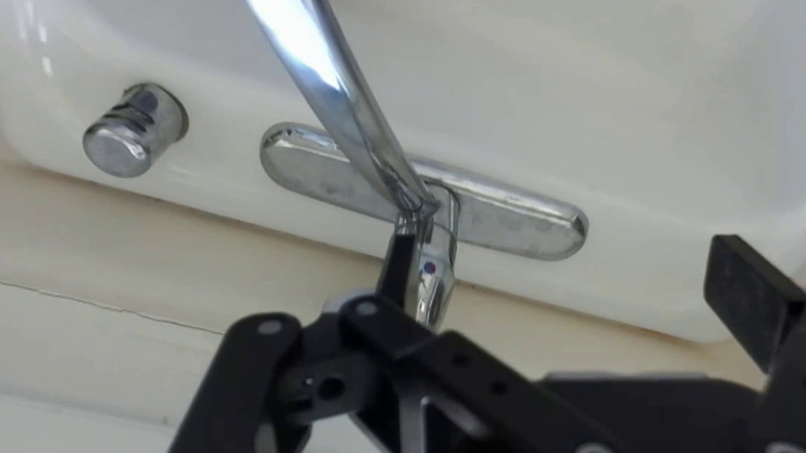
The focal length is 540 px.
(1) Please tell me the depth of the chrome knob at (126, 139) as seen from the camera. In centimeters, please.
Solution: The chrome knob at (126, 139) sits about 34.1 cm away.
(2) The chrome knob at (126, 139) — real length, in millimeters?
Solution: About 68 mm, I think.
